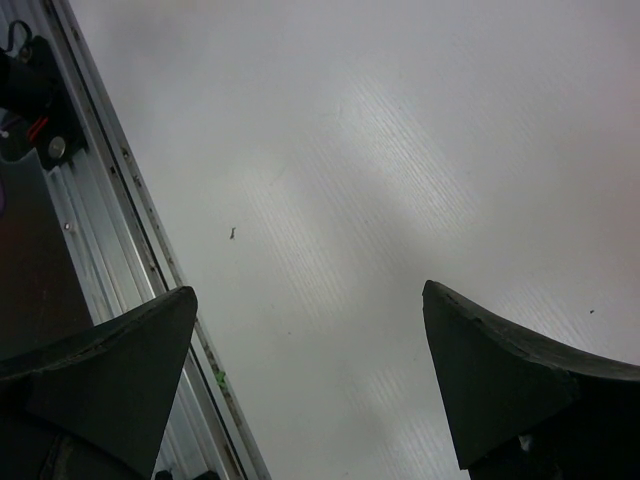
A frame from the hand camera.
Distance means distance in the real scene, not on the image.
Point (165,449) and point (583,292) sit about 0.398 metres from each other.
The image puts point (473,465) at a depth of 0.102 metres.
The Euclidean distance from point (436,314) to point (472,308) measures 0.021 metres.
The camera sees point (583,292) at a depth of 0.284 metres.
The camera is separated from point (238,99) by 0.417 metres.
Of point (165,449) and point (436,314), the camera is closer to point (436,314).
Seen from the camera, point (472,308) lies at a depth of 0.112 metres.
